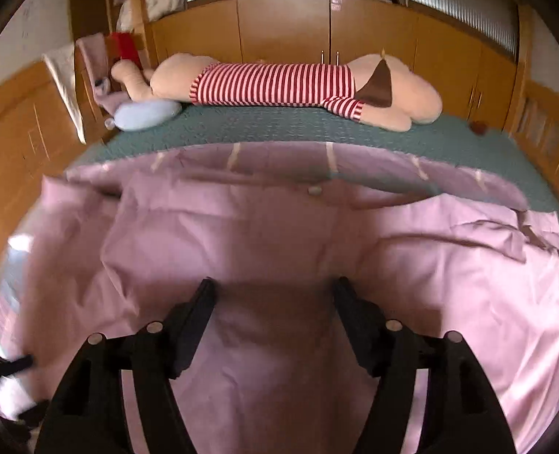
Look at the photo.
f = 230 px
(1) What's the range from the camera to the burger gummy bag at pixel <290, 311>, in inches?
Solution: Not in view
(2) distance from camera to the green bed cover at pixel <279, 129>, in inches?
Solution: 21.5
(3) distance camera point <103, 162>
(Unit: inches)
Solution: 20.6
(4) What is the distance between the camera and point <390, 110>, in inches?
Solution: 20.9
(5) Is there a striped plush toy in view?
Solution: Yes
